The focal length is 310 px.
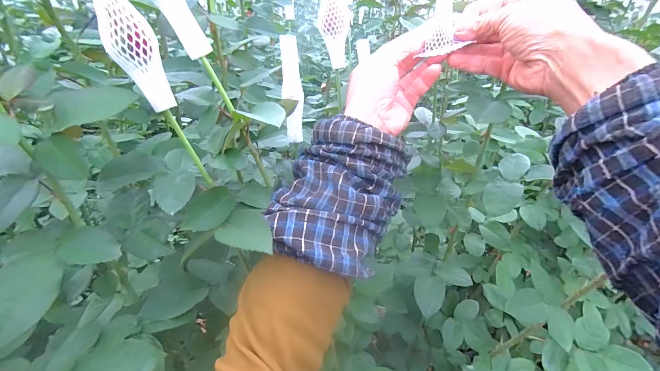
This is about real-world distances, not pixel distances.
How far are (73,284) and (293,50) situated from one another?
264mm

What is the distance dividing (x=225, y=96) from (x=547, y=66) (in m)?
0.240

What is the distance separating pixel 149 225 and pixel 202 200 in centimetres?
4.1

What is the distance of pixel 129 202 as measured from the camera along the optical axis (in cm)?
24.2

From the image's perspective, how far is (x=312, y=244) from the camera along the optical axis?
221 mm

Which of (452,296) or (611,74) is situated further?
(452,296)

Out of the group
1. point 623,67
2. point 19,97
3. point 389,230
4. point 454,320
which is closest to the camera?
point 19,97

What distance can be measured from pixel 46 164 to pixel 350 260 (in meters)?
0.193

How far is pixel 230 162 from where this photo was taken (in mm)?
229

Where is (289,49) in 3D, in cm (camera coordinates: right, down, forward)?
(-3.9, -13.1, 29.9)

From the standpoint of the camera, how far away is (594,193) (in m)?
0.185

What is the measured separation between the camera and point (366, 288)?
38.7 centimetres

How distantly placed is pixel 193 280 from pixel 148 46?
0.618 feet

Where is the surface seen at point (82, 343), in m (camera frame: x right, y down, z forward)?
(-0.170, 0.109, 0.214)

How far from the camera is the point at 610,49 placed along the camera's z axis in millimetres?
194

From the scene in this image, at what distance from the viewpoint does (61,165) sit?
179mm

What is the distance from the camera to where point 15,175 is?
185 millimetres

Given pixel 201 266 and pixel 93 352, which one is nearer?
pixel 93 352

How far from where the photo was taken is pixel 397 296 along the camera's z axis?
49.5cm

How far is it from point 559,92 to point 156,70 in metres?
0.272

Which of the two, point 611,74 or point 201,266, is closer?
point 611,74

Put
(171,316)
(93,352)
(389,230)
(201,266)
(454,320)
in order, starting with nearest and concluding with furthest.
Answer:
(93,352) < (171,316) < (201,266) < (454,320) < (389,230)

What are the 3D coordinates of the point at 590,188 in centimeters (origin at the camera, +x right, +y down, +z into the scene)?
(15.5, 0.2, 18.4)
